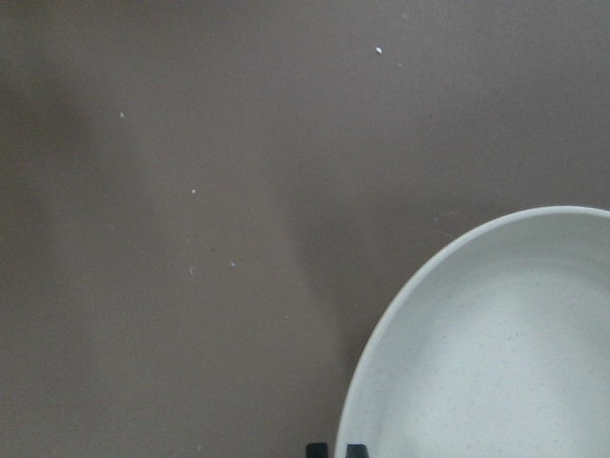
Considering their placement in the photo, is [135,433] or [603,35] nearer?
[135,433]

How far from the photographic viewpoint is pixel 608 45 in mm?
216

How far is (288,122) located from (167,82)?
0.057 m

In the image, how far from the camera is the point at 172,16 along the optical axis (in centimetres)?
20.2

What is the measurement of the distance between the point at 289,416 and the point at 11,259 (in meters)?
0.135

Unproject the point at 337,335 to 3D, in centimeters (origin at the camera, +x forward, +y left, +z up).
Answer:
(19.4, -1.4, -4.5)

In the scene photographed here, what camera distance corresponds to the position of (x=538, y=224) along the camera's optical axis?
7.43 inches

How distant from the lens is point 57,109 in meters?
0.195

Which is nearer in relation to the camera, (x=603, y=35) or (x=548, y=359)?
(x=548, y=359)

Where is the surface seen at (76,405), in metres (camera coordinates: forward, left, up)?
(0.184, 0.095, -0.072)

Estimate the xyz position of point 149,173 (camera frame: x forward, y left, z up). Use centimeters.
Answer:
(19.5, 6.9, 2.6)

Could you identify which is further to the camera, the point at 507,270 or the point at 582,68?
the point at 582,68

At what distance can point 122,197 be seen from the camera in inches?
7.59

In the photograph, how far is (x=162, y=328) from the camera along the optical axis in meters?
0.189

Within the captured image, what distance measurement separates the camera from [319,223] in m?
0.198

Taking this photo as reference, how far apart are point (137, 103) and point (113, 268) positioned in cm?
7.3

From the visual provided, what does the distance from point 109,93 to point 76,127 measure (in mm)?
21

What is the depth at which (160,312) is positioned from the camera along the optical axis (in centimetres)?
18.9

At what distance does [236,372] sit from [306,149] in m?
0.102

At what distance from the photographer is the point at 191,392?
187mm
